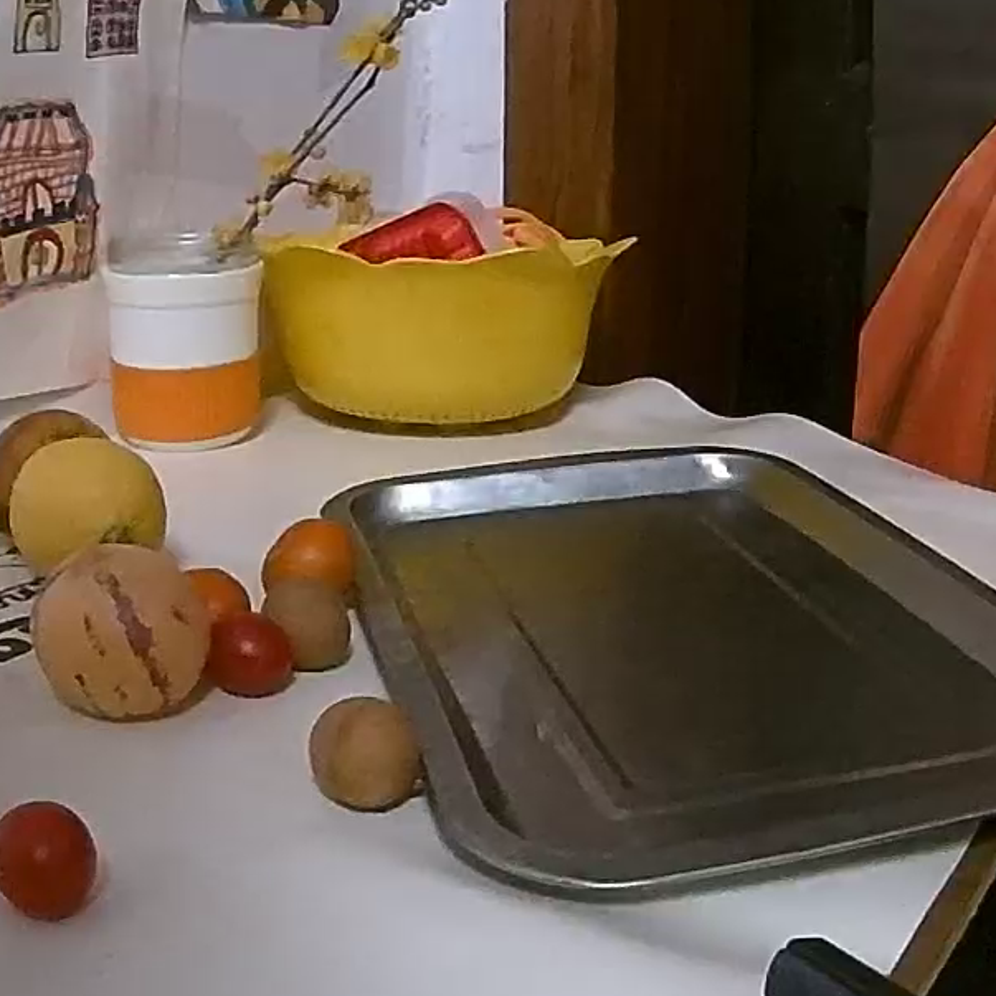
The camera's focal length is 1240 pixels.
Q: Which side border of the image, left or right, has more space between it and the tray at (x=658, y=673)? Format: JSON
A: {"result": "left"}
Q: To keep the round tan striped fruit at (x=124, y=628) in view, which half of the photo should you cover, the right or left? Format: JSON
A: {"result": "right"}
